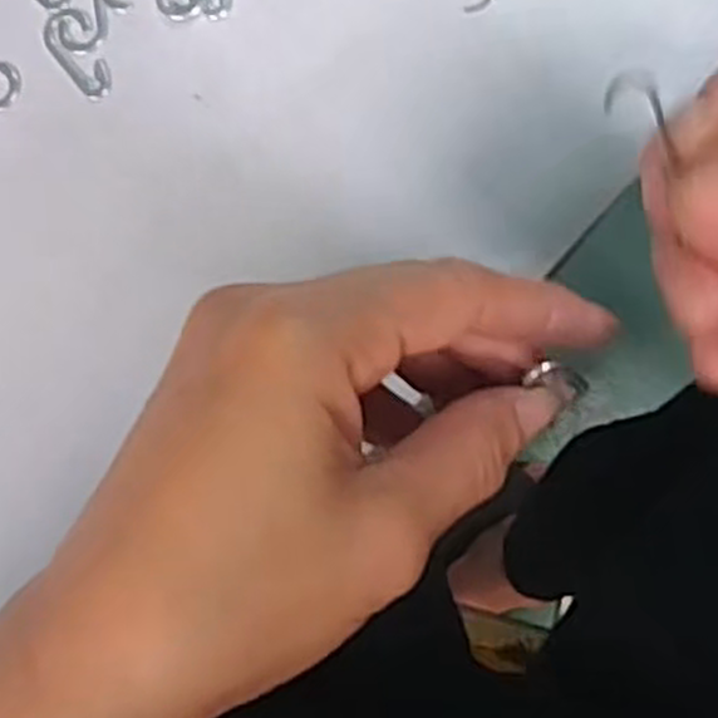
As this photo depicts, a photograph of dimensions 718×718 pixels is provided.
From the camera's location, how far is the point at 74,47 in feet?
1.10

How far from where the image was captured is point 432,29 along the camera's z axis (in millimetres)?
331

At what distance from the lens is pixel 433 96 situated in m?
0.33

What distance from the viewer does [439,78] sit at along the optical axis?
1.086 ft

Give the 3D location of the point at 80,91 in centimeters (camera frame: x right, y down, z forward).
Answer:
(-10.2, -9.8, 33.6)

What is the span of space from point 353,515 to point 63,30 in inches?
9.27

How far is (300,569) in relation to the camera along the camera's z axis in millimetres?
184

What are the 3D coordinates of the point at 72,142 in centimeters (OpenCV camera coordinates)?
(-10.5, -7.9, 33.6)

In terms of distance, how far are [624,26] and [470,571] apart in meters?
0.56

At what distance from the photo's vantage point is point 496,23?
33.0 cm

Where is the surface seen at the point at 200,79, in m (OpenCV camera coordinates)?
(-0.057, -0.101, 0.336)

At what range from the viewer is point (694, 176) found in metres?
0.19

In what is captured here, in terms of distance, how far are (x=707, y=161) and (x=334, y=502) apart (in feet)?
0.31

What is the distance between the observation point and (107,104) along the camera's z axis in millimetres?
337

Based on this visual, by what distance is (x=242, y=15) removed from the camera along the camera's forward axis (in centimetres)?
33.4

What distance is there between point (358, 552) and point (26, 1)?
254 mm
